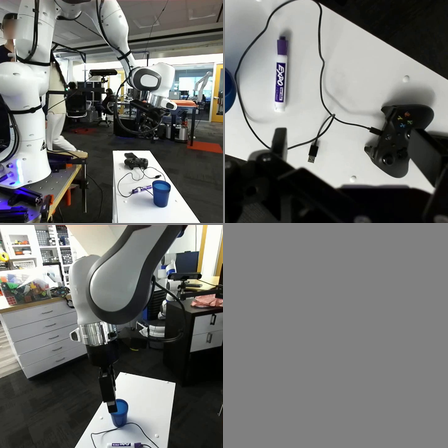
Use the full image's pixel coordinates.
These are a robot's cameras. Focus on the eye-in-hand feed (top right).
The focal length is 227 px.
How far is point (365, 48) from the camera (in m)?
0.40
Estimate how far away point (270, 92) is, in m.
0.39
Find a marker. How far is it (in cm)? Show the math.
Position in the image: (281, 74)
Endpoints: (279, 112), (282, 35)
Span in pixels = √((282 - 279)² + (112 - 35)²) = 77 px
Real span ≈ 12.5 cm
Distance = focal length × real span / span in pixels = 227 × 12.5 / 77 = 36.9 cm
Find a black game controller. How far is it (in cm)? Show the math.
Position in the image: (393, 144)
Endpoints: (380, 169), (411, 104)
Span in pixels = √((411 - 380)² + (169 - 104)²) = 72 px
Real span ≈ 13.6 cm
Distance = focal length × real span / span in pixels = 227 × 13.6 / 72 = 42.9 cm
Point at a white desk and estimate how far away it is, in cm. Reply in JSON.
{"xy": [361, 59], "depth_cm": 40.7}
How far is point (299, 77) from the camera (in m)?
0.39
